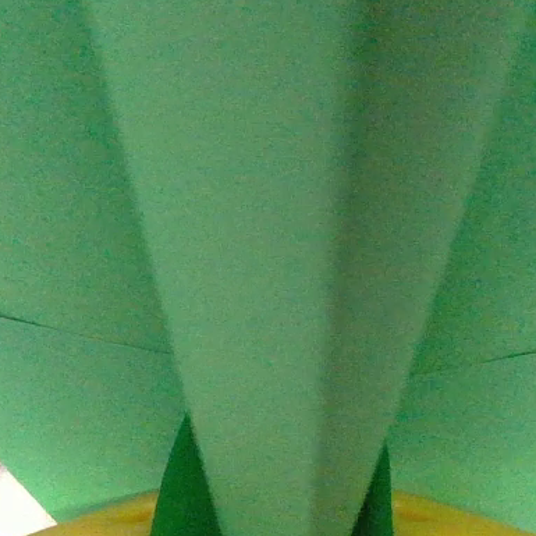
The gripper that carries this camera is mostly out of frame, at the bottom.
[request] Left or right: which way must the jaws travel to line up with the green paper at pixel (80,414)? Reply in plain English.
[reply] To reach the green paper at pixel (80,414), the hand has to go left.
